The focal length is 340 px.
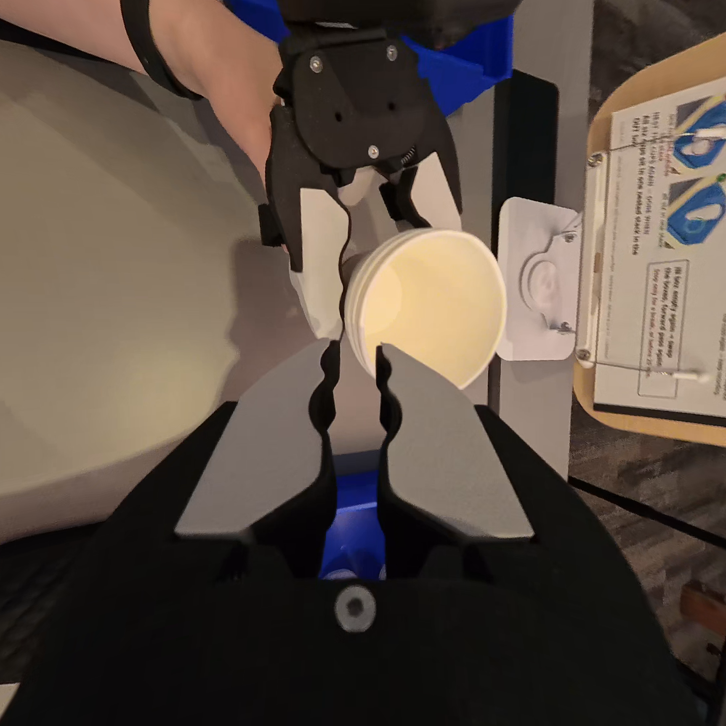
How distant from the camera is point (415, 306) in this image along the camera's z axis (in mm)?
244

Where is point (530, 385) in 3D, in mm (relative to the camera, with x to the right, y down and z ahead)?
(255, 36, 524)

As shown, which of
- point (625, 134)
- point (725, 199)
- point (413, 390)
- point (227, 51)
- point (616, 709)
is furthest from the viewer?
point (625, 134)

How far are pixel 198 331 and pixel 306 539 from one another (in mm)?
314

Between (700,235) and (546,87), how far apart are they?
33.5 cm

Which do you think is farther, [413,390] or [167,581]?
[413,390]

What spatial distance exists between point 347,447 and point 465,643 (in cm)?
37.3

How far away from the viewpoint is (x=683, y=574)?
2.168 meters

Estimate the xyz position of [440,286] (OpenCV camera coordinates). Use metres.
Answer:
(0.050, -0.049, 0.222)

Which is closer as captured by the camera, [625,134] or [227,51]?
[227,51]

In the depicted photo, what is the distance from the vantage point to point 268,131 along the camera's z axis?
183 mm

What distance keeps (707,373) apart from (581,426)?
1.596m

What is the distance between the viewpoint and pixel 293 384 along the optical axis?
0.330 feet

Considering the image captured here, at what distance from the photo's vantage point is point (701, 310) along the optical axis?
306mm

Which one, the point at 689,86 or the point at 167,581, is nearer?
the point at 167,581

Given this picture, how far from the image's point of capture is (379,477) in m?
0.073

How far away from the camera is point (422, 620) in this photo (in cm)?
4.6

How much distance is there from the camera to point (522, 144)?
1.584ft

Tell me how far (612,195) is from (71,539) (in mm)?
598

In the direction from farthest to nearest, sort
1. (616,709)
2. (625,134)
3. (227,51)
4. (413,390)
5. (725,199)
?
(625,134) > (725,199) > (227,51) > (413,390) > (616,709)

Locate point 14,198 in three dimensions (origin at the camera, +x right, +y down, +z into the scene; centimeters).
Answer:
(-28.7, -13.4, 27.8)

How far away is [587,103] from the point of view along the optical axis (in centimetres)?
52.7

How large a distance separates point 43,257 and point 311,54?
287 millimetres
